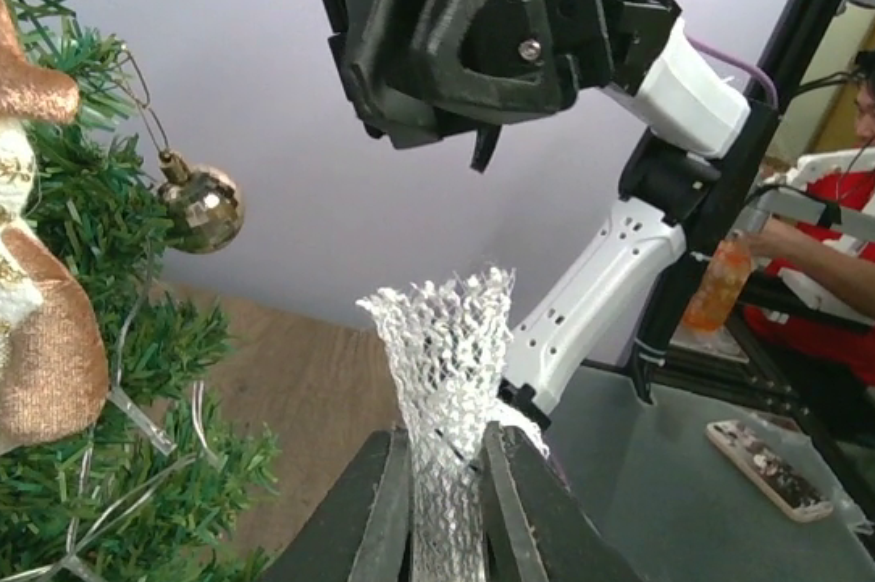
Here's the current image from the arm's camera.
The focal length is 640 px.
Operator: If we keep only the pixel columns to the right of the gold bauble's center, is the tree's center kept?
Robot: No
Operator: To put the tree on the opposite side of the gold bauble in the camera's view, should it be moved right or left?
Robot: Right
